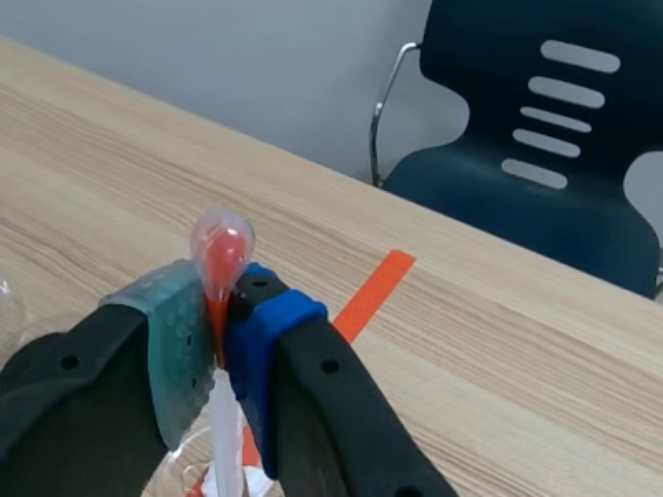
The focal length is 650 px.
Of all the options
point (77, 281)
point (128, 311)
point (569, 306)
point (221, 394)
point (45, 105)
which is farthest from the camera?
point (45, 105)

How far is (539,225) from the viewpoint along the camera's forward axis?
103.0 centimetres

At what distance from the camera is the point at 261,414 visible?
0.103 m

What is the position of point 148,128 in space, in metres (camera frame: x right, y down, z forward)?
(-0.169, -0.110, 0.594)

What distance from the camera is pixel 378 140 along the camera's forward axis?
1245 millimetres

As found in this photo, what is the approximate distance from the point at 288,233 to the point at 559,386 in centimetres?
22.0

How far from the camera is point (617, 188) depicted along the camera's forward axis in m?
1.069

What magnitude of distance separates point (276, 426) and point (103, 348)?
33mm

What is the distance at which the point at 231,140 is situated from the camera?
0.592 meters

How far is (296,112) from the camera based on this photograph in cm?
118.9

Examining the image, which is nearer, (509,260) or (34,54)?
(509,260)

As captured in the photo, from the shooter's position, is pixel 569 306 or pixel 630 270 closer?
pixel 569 306

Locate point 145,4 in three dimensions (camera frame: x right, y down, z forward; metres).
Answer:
(-0.297, -0.389, 1.028)

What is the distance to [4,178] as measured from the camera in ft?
1.708

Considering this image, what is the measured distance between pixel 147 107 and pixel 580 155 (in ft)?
2.370

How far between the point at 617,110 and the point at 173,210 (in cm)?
72.6

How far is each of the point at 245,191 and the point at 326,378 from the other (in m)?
0.467

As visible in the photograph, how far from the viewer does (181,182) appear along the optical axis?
54.0cm

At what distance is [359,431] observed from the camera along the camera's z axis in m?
0.071

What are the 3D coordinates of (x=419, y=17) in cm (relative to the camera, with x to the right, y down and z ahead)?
(14.1, -37.7, 108.9)

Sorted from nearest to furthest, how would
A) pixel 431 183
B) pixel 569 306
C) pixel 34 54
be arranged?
pixel 569 306
pixel 34 54
pixel 431 183

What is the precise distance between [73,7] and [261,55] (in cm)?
31.1
